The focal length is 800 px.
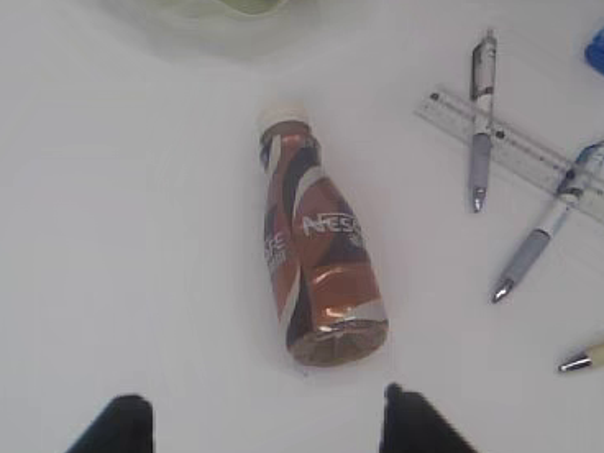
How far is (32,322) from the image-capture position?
472 mm

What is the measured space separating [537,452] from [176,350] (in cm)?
20.8

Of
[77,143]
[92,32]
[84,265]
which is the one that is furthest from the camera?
[92,32]

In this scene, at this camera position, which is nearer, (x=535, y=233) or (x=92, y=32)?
(x=535, y=233)

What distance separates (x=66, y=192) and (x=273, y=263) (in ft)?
0.511

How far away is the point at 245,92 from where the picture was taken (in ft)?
1.827

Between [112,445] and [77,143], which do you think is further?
[77,143]

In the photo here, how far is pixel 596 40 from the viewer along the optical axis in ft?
1.877

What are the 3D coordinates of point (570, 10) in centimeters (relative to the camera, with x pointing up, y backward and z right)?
(15.5, -60.1, 19.2)

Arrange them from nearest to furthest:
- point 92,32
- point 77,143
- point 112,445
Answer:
point 112,445, point 77,143, point 92,32

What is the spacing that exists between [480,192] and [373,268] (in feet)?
0.278

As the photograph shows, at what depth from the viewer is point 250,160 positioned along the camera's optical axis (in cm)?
53.1

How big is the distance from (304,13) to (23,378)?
0.321 m

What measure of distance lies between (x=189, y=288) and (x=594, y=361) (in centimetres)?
23.6

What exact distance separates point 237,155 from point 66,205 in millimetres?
115

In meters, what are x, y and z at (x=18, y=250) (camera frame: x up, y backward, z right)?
(-0.015, -0.494, -0.176)

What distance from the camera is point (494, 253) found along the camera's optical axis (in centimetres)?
50.4

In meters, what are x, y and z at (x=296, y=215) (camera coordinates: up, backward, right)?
(0.006, -0.452, -0.003)

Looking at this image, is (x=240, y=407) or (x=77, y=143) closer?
(x=240, y=407)

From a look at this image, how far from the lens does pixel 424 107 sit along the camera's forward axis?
0.551 m

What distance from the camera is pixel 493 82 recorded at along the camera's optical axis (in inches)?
22.02

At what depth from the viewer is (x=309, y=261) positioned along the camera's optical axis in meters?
0.435

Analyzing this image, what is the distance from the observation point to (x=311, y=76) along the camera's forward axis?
565 mm
